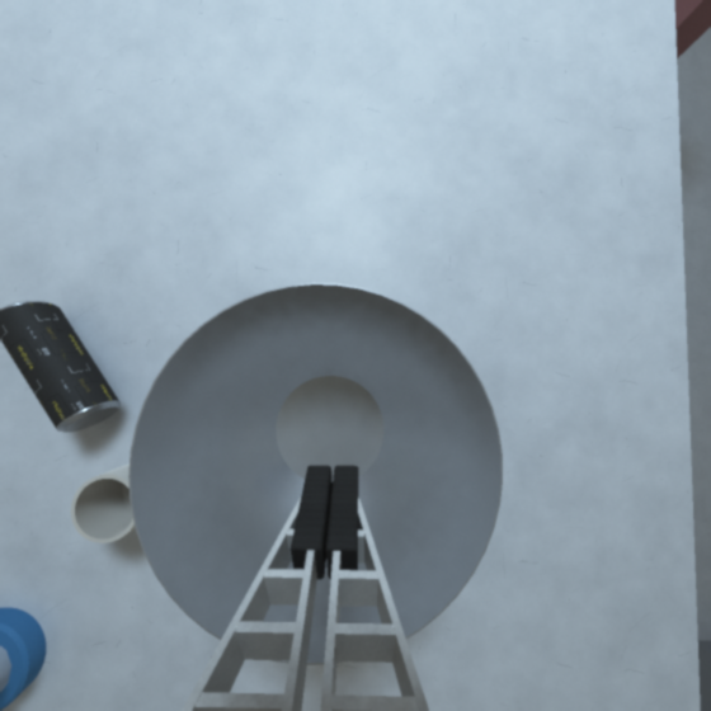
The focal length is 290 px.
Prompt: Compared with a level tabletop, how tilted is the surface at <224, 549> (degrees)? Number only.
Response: 73

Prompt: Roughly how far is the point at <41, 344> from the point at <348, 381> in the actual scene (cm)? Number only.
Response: 30.5

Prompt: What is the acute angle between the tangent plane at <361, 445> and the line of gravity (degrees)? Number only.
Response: 90

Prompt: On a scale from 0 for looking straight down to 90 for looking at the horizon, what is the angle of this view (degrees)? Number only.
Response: 4

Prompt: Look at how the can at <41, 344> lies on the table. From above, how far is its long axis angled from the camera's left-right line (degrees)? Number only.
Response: 56

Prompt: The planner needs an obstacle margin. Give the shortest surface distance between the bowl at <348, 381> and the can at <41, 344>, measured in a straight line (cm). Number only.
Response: 12.0

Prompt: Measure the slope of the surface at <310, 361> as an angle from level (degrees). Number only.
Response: 44

